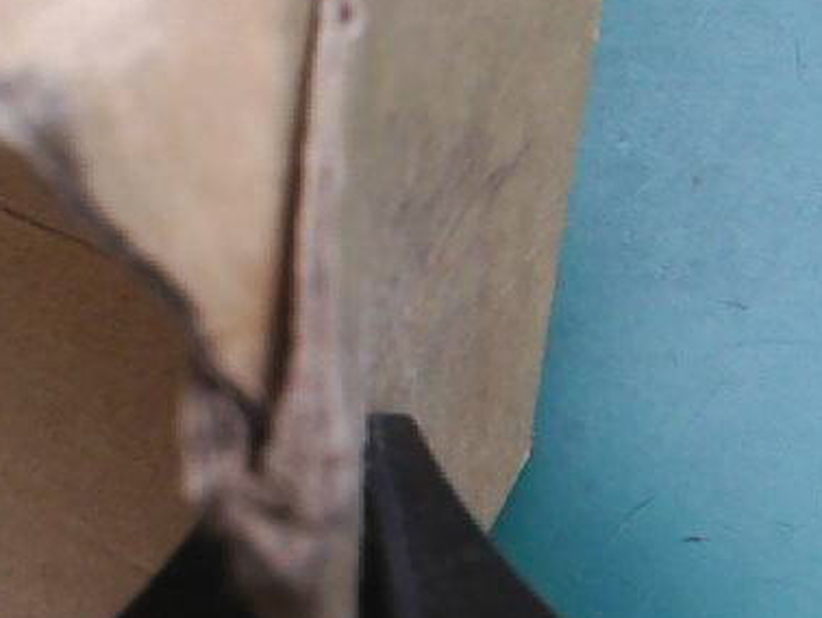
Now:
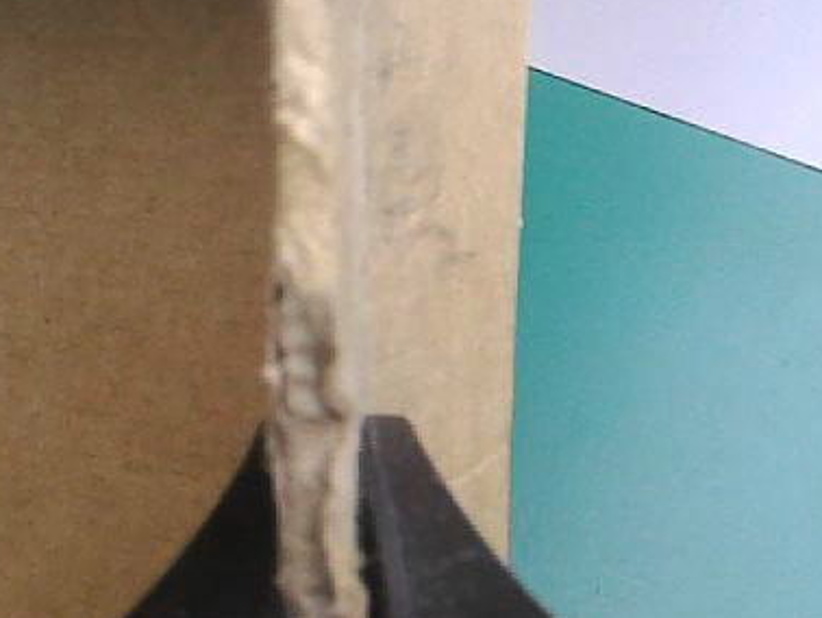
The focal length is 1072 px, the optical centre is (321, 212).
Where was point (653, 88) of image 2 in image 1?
out of view
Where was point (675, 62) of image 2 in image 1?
out of view
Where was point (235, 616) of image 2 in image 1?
on the gripper
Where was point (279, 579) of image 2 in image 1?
on the gripper
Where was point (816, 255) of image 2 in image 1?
out of view
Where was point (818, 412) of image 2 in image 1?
out of view
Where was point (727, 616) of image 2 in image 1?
out of view
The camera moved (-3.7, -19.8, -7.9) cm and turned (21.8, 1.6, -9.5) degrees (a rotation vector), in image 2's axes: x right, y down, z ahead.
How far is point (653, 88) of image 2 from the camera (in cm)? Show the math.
Match in image 1: out of view, so can't triangulate
Depth ≈ 168.4 cm
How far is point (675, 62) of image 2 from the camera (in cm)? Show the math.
Match in image 1: out of view, so can't triangulate
Depth ≈ 170.7 cm
